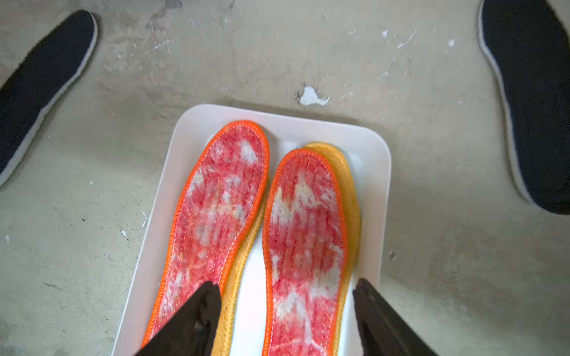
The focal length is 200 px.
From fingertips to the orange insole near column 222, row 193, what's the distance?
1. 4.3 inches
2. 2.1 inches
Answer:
1
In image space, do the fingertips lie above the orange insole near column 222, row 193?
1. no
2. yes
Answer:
1
